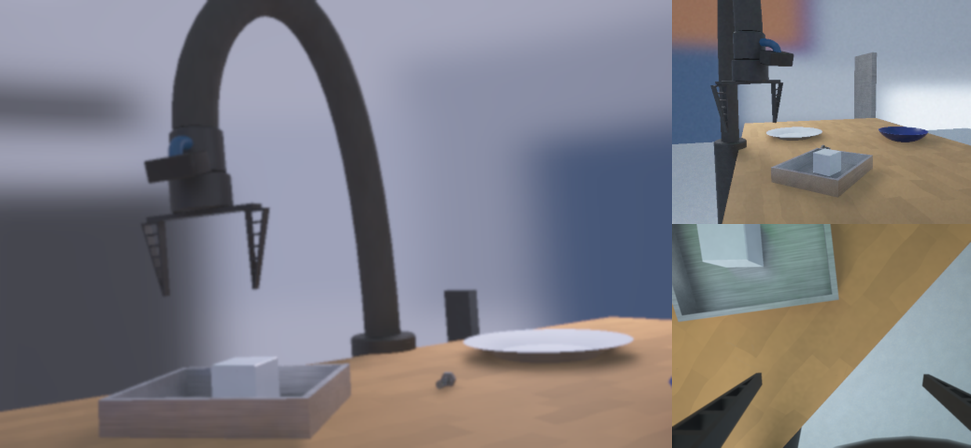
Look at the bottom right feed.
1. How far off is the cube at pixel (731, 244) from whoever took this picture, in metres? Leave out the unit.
0.157
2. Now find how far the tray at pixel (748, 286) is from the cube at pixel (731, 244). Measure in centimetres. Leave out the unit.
5.3
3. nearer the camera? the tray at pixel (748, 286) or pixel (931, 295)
tray at pixel (748, 286)
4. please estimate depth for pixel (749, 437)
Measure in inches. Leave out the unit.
10.1
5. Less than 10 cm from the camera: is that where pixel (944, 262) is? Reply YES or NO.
NO
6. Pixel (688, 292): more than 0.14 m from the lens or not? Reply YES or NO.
YES
